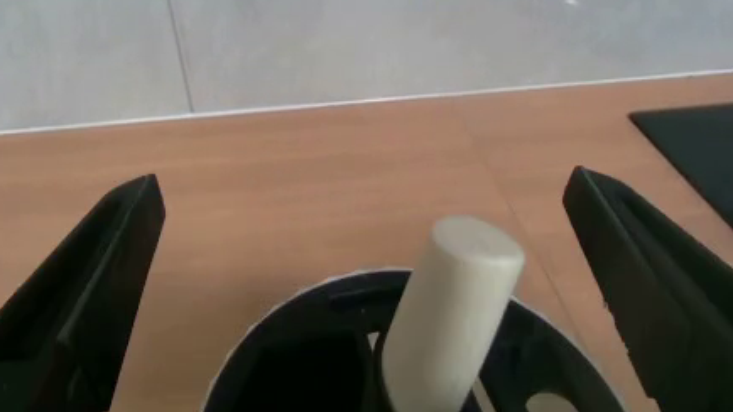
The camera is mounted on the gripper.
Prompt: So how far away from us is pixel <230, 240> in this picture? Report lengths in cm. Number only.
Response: 47.9

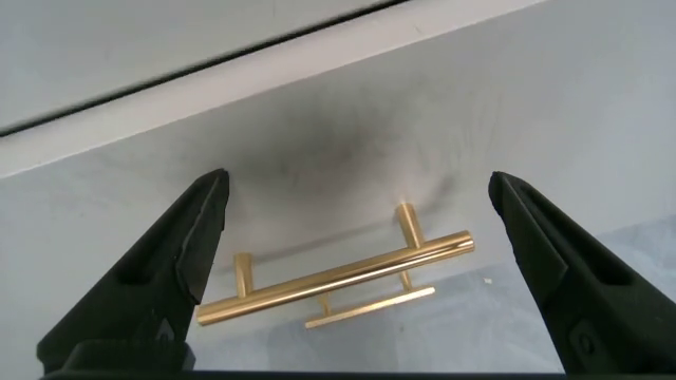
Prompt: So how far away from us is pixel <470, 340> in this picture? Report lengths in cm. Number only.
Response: 51.8

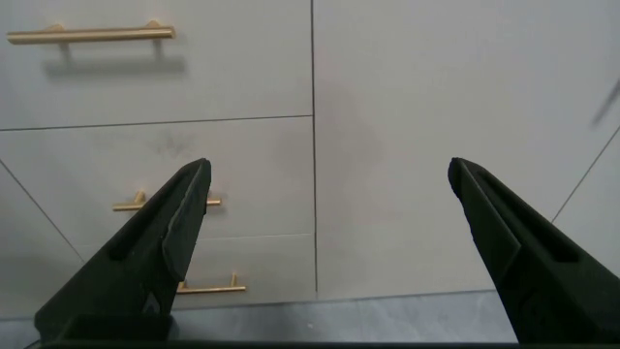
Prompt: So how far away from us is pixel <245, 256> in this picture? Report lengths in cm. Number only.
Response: 53.8

